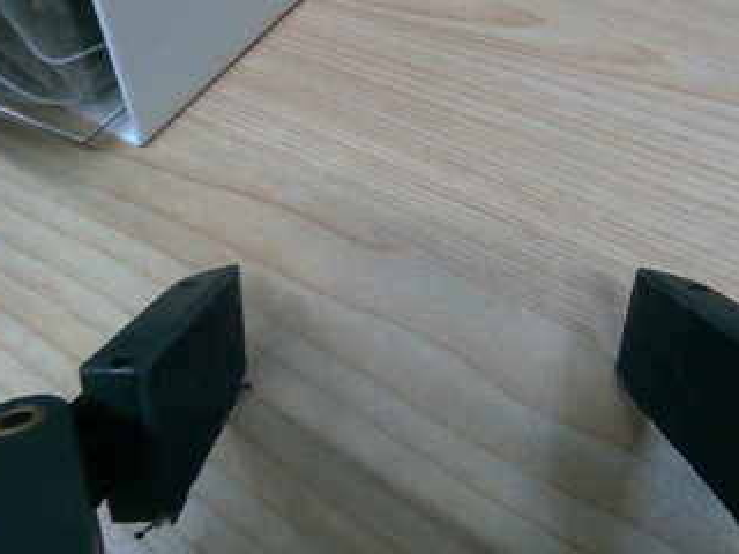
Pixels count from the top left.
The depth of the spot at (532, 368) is 101 mm.
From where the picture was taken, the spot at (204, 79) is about 138 mm away.
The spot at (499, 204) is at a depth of 120 mm.
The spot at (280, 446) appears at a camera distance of 95 mm.
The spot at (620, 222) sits 116 mm from the camera.
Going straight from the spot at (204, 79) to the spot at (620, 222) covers 114 mm.
